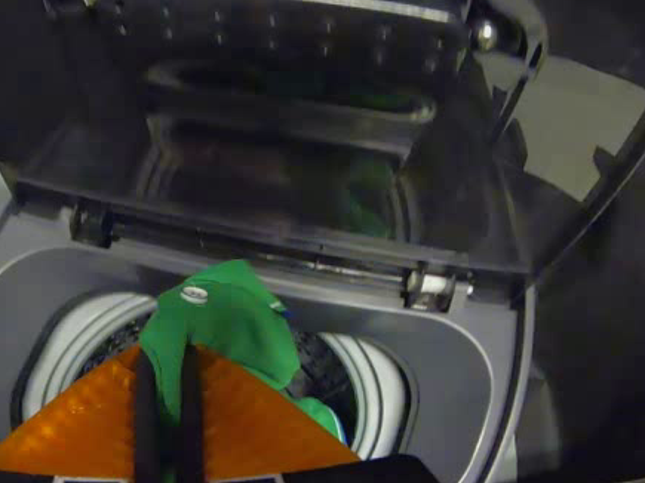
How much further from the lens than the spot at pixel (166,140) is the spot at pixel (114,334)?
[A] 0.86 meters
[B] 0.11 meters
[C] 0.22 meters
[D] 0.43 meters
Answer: B
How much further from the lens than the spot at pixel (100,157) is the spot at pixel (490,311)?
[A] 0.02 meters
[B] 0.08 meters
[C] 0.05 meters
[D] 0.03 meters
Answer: B
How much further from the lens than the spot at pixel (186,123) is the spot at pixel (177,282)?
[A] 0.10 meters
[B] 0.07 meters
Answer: A
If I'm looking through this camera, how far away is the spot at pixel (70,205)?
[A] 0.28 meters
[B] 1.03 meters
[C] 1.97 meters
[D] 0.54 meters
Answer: A
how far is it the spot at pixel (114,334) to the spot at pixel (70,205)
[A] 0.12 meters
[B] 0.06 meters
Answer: A
